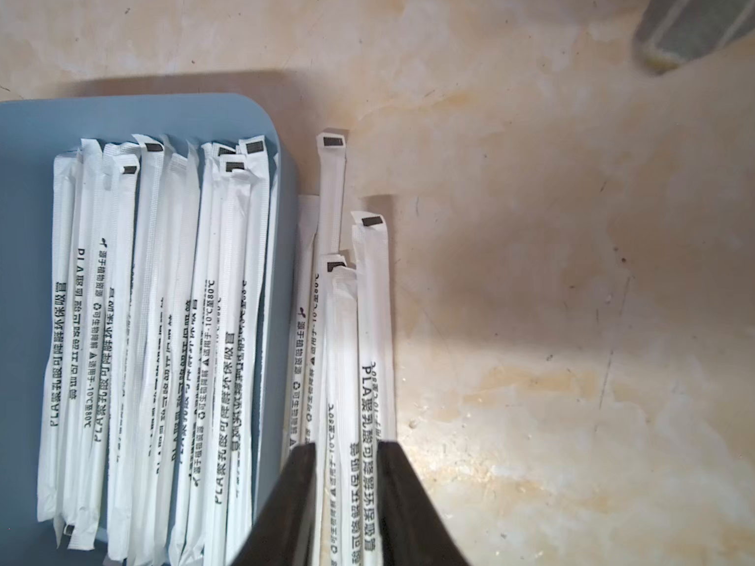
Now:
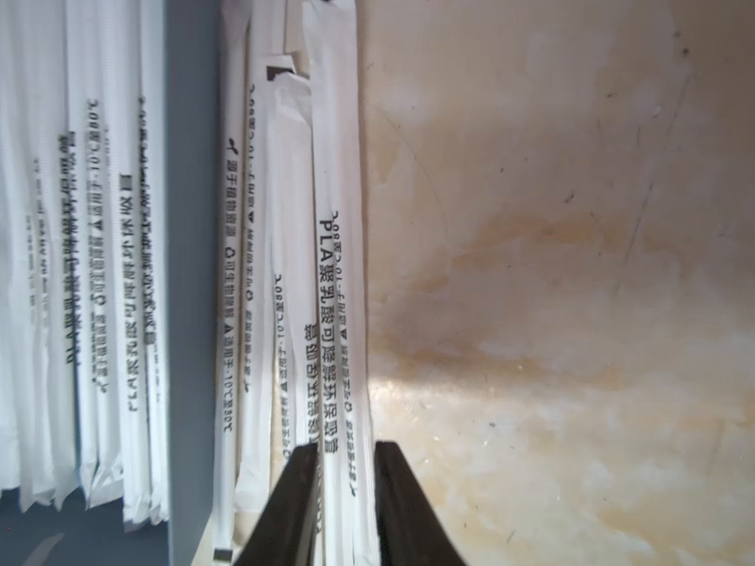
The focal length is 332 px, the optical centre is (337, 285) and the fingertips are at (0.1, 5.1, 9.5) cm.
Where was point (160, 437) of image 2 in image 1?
[235, 526]
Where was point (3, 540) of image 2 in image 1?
out of view
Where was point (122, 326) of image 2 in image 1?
[216, 436]
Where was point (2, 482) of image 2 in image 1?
[114, 554]
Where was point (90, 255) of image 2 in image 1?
[198, 382]
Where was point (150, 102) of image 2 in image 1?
[250, 283]
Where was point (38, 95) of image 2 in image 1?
[176, 277]
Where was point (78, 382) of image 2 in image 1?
[177, 476]
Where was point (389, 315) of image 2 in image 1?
[415, 437]
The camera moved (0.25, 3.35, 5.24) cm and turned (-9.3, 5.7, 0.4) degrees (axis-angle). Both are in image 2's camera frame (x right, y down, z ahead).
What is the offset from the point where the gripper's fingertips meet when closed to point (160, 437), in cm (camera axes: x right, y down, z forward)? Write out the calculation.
Match in image 1: (235, 526)
Lens distortion: small
Corrected for the turn = (235, 526) rotated by (9.3, -5.7, -0.4) degrees = (211, 459)
Shift in x = 211 - 160 = 51 px
Pixels from centre = 211 - 337 = -126 px
Depth = (focal length · move right - pixels from centre · move ahead) / shift = (332 · 0.25 - (-126) · 5.24) / 51 = (83 - (-660.24)) / 51 = 743.24 / 51 = 14.6 cm
Right of the camera ≈ -7.8 cm
Down from the camera ≈ 6.3 cm
Offset = (right, down, depth) - fingertips = (-7.8, 6.3, 14.6) - (0.1, 5.1, 9.5) = (-7.9, 1.2, 5.1) cm
Between the fingers? no
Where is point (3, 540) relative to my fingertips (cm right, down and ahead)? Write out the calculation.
Match in image 1: out of view, so can't triangulate
Depth ≈ 15.3 cm
Right of the camera ≈ -15.5 cm
Down from the camera ≈ 11.0 cm
Offset = (right, down, depth) - fingertips = (-15.5, 11.0, 15.3) - (0.1, 5.1, 9.5) = (-15.6, 5.9, 5.8) cm
Between the fingers? no
